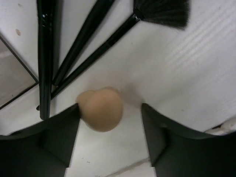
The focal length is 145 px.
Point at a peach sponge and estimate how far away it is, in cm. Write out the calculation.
Location: (100, 110)
Edge pixels: (81, 116), (123, 102)
Size in pixels = √((123 - 81)² + (116 - 102)²) = 44 px
Real size ≈ 4.1 cm
Distance = focal length · real size / size in pixels = 145 · 4.1 / 44 = 13.5 cm
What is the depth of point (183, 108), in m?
0.145
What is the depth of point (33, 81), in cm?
16.2
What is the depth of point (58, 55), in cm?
14.1
